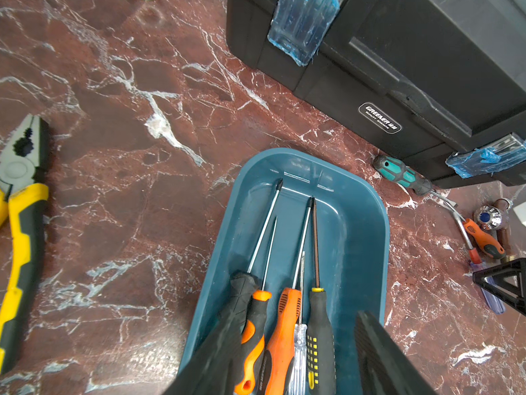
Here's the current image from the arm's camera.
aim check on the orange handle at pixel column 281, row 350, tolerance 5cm no
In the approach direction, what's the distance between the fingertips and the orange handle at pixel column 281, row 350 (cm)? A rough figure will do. About 6cm, forward only.
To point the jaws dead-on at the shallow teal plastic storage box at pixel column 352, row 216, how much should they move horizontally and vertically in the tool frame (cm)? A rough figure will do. Move the gripper 7cm right and 6cm down.
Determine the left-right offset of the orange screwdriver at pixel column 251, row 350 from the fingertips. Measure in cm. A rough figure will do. Close to 4cm left.
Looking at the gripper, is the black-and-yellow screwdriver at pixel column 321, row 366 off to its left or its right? Confirmed: right.
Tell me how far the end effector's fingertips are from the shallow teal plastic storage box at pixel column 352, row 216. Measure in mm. Close to 196mm.
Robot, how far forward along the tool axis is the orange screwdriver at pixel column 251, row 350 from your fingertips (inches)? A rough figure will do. 2in.
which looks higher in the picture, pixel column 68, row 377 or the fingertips In the picture, the fingertips appear higher than pixel column 68, row 377.
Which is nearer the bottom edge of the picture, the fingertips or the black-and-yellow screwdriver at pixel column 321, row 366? The black-and-yellow screwdriver at pixel column 321, row 366 is closer to the bottom edge than the fingertips.
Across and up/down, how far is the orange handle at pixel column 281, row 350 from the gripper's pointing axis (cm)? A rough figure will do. The gripper should go 1cm left and 13cm down.
